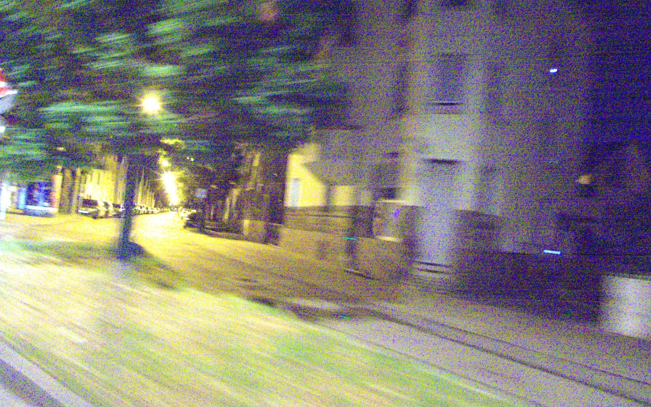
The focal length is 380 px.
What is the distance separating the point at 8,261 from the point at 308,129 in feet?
20.1

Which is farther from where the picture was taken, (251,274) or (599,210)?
(599,210)

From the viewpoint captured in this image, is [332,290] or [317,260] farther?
[317,260]

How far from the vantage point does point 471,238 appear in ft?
35.4

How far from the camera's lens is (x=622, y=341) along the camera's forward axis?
6981mm

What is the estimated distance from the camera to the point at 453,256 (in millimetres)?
10911

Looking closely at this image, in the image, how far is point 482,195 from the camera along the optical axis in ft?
37.6

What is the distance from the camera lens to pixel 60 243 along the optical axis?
441 inches

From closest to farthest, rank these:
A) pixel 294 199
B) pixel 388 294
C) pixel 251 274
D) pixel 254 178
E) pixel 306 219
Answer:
pixel 388 294 < pixel 251 274 < pixel 306 219 < pixel 294 199 < pixel 254 178

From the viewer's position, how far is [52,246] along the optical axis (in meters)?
9.55

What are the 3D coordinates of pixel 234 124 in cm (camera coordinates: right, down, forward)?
(-165, -137, 692)

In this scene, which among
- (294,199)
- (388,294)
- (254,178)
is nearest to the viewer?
(388,294)

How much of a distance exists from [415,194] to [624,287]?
17.5 ft

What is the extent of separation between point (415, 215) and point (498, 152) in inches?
127

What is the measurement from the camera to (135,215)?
19.1ft

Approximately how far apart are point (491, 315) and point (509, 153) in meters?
5.80

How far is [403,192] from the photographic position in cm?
1140

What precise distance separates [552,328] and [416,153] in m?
5.72

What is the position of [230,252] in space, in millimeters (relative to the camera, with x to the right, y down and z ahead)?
(-4154, 2053, 16524)

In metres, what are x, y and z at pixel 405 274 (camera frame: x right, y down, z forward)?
(2.36, 2.01, 10.95)

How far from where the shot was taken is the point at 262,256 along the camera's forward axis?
51.0 ft

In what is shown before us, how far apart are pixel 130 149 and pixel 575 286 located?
16.2 meters

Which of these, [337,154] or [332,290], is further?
[337,154]
